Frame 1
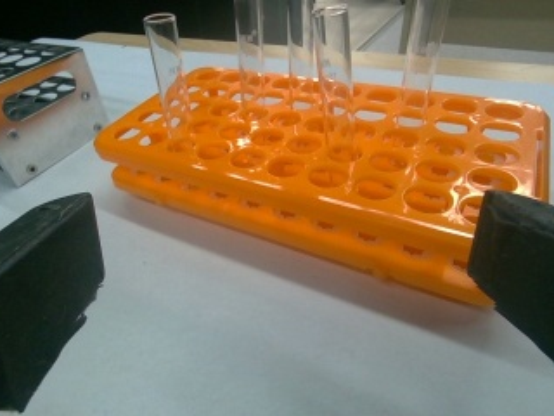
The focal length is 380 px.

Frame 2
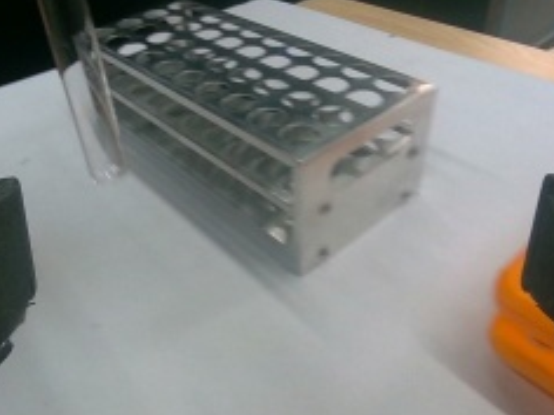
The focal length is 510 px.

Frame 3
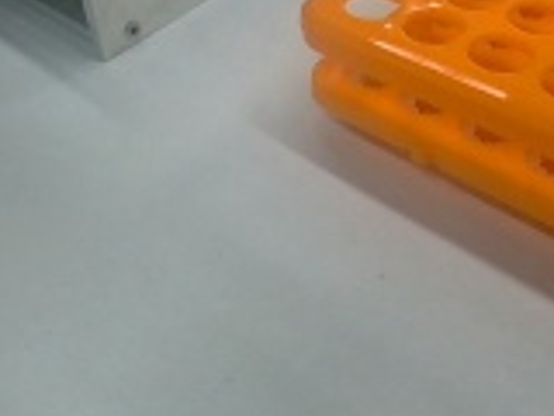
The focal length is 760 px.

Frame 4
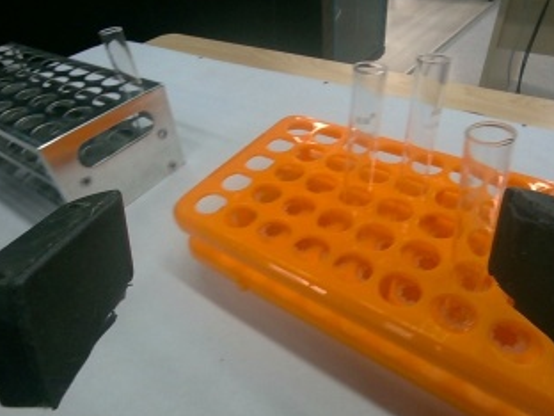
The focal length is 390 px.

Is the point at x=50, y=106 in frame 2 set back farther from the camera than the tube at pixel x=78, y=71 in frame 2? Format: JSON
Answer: {"answer": true}
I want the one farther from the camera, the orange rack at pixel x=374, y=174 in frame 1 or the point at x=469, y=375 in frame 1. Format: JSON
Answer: {"answer": "orange rack at pixel x=374, y=174 in frame 1"}
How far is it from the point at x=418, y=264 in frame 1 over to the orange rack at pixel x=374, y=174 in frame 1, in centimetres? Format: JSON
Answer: {"answer_cm": 4.5}
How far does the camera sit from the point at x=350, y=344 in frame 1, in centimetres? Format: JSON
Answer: {"answer_cm": 16.9}
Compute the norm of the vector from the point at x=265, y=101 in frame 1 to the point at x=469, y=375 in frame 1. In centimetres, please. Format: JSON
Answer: {"answer_cm": 18.9}
